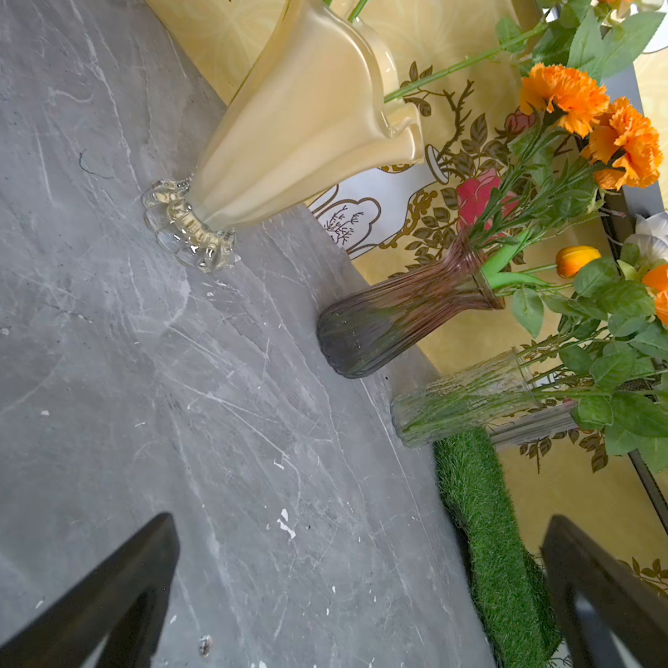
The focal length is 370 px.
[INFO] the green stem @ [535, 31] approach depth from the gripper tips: 14.5 in.
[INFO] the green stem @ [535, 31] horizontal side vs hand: Right.
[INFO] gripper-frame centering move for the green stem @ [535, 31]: Right: 6.7 in, then up: 6.3 in.
